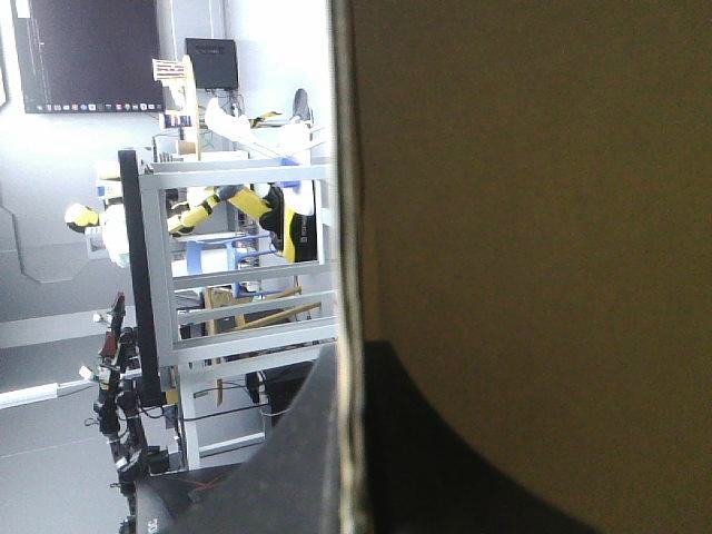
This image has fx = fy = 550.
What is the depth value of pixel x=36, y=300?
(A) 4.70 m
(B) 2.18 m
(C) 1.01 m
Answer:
(A)
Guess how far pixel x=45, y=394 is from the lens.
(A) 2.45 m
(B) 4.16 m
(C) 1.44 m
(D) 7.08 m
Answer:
(A)
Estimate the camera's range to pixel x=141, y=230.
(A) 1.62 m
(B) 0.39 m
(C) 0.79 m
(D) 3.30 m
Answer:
(A)
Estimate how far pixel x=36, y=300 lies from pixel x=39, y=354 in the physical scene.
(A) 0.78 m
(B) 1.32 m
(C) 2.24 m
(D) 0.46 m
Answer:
(D)
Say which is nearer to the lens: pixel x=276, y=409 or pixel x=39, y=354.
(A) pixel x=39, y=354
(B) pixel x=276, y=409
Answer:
(B)
